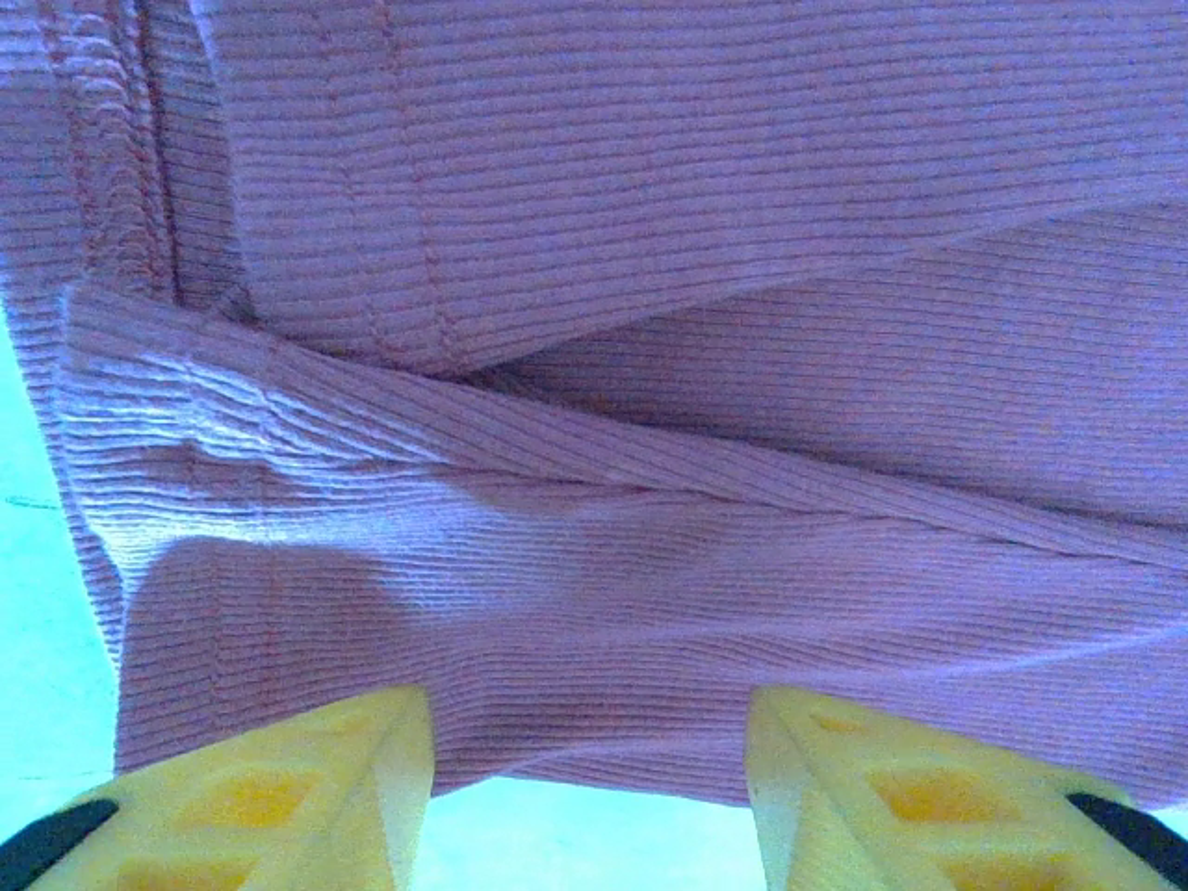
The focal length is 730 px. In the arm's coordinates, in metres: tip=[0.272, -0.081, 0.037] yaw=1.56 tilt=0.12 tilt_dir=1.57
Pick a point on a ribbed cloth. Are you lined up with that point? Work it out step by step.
Ribbed cloth: pixel (600, 370)
Where the gripper would land: (573, 632)
Error right in the picture ≈ 0.005 m
Error up in the picture ≈ 0.040 m
Picture right, in the arm's axes = (cos(yaw), sin(yaw)) = (cos(1.56), sin(1.56)) = (0.011, 1.000)
Picture up, in the arm's axes = (-sin(yaw), cos(yaw)) = (-1.000, 0.011)
Move = error right × picture right + error up × picture up = 0.005 × (0.011, 1.000) + 0.040 × (-1.000, 0.011) = (-0.040, 0.005) m
Goal = tip + move = (0.272, -0.081) + (-0.040, 0.005) = (0.232, -0.076) m
Distance to move = √((-0.040)² + 0.005²) = 0.040 m
Lined up (within 0.02 m)? 0.040 ≥ 0.02, so no
